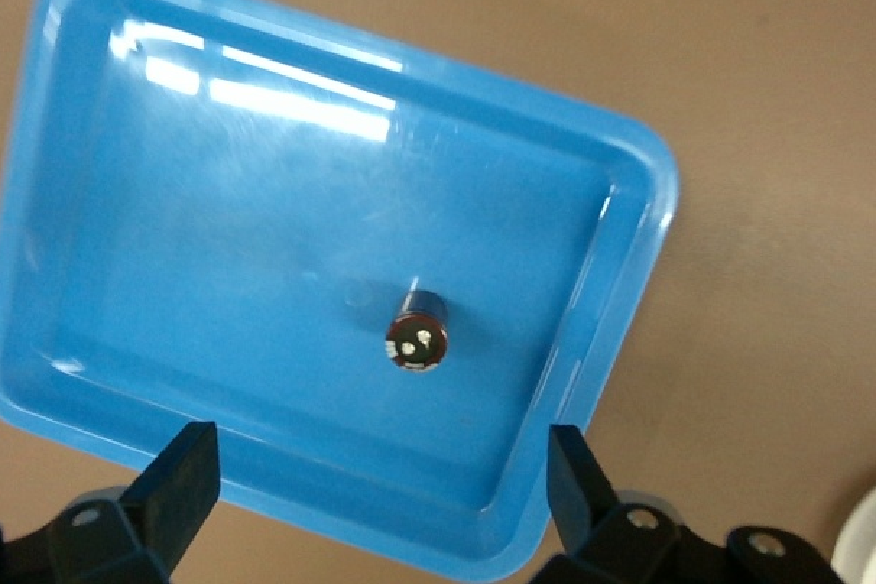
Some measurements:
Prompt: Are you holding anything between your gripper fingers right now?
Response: No, the gripper is open and empty.

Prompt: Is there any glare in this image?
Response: Yes, bright reflections at upper left.

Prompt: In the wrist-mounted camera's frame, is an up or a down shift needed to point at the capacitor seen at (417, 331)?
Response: up

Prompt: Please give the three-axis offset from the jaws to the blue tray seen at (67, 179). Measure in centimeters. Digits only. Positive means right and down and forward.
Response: -18, -8, +15

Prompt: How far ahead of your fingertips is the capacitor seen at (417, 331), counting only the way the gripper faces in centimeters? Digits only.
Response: 10

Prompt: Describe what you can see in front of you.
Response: A shiny blue rectangular tray lies at an angle on a brown surface, with a small dark cylindrical component that looks like a capacitor inside it. Two black gripper fingers reach in from the bottom of the view, and part of a white object shows at the lower right edge.

